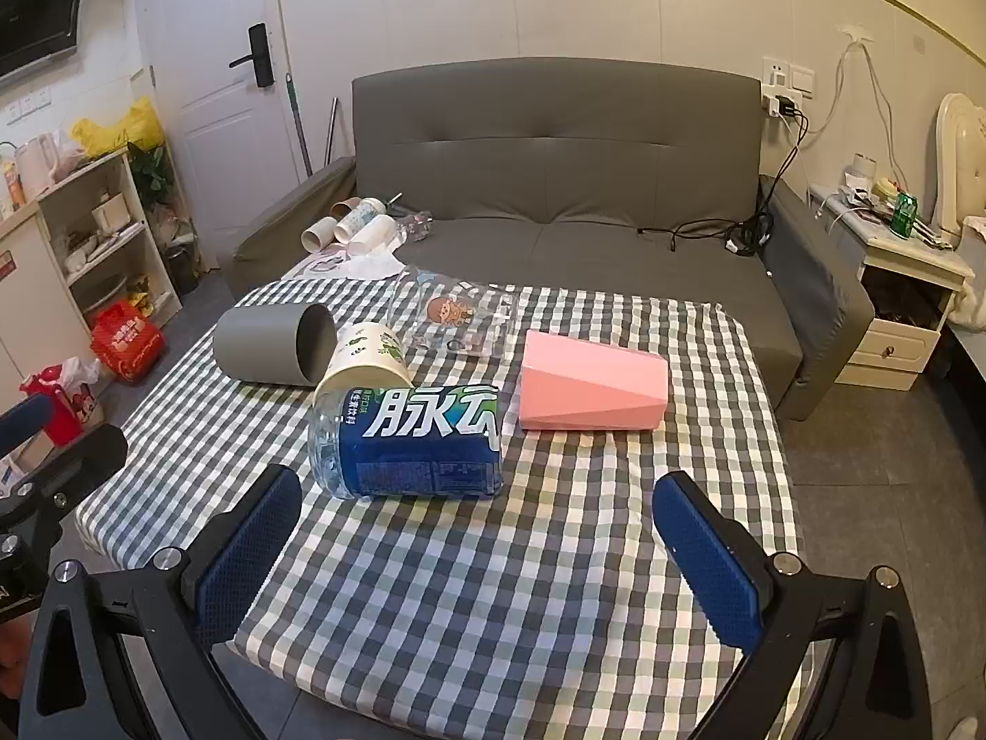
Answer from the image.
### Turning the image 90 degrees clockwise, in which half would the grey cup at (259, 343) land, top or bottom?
top

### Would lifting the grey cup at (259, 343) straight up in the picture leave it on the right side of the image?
no

